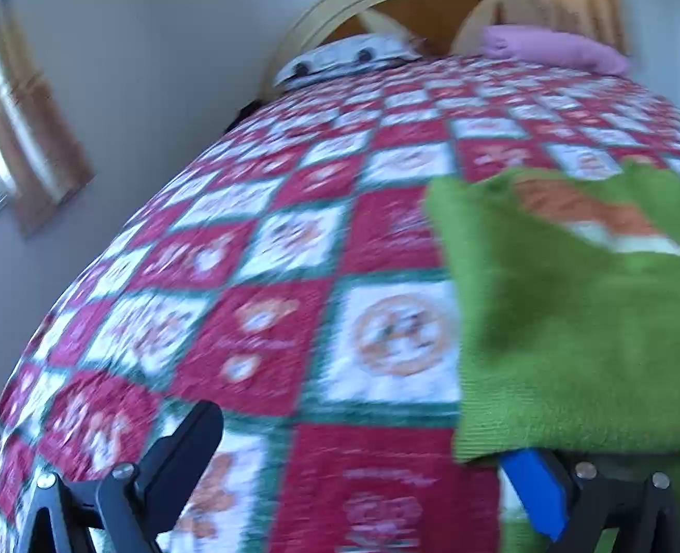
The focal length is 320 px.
Input: Need depth of point (437, 159) from the camera. I need it in mm. Roughly is fine. Answer in JSON.
Output: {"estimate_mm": 271}
Input: Need depth of point (525, 104) from the camera. I need it in mm. Roughly is fine. Answer in JSON.
Output: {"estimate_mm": 400}
Input: Need depth of point (552, 464) from the camera. I need it in mm. Roughly is fine. Answer in JSON.
Output: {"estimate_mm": 61}
Input: Need depth of point (133, 411) from the camera. I need it in mm. Roughly is fine. Answer in JSON.
Output: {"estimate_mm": 160}
Input: Need depth of point (168, 409) from the camera. I need it in mm. Roughly is fine. Answer in JSON.
Output: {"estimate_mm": 156}
Input: Need depth of point (542, 349) from the camera. I need it in mm. Roughly is fine. Answer in JSON.
Output: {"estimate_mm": 99}
Input: Need depth of point (211, 434) from the camera. I need it in mm. Roughly is fine. Answer in JSON.
Output: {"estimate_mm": 94}
